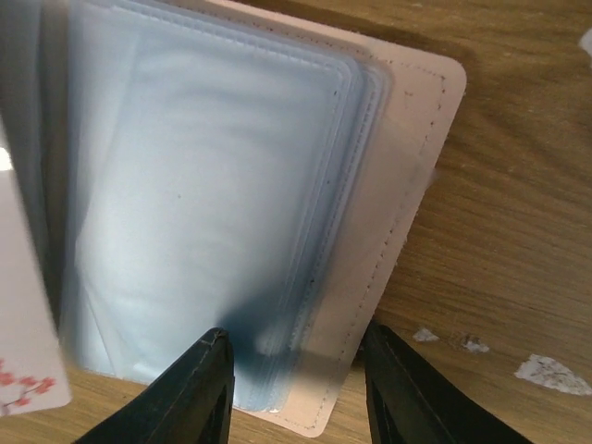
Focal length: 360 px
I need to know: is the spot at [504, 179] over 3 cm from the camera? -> Yes.
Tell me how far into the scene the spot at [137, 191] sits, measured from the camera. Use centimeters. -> 8.8 cm.
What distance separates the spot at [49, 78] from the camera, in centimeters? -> 8.4 cm.
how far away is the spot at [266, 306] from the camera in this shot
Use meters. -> 0.092 m.
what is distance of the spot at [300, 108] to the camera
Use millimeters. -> 77 mm.
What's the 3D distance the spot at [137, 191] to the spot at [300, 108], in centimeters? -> 4.5 cm.
